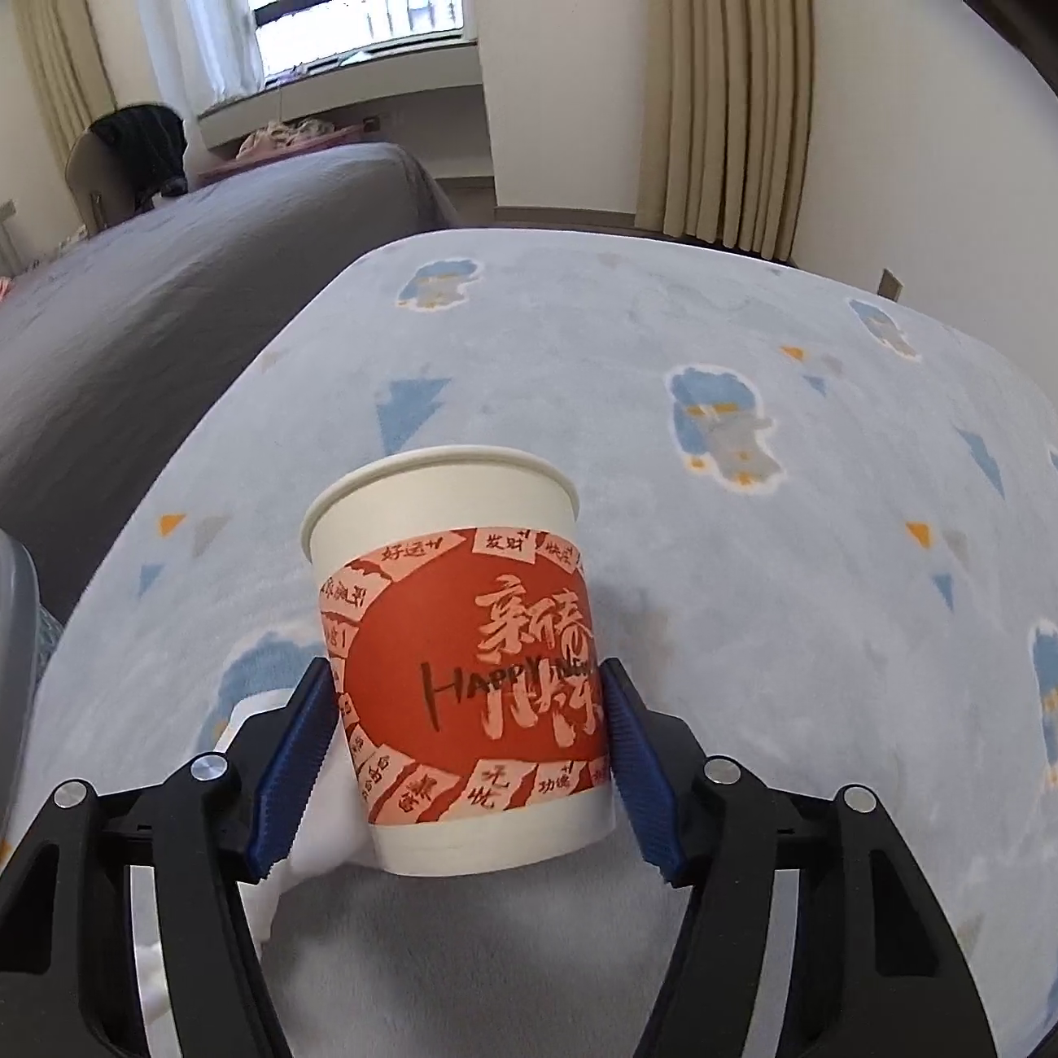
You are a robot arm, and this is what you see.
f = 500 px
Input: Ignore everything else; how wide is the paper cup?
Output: 5.4 cm
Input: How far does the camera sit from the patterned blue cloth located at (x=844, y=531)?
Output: 16.0 cm
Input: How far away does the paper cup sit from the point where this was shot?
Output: 9.3 cm
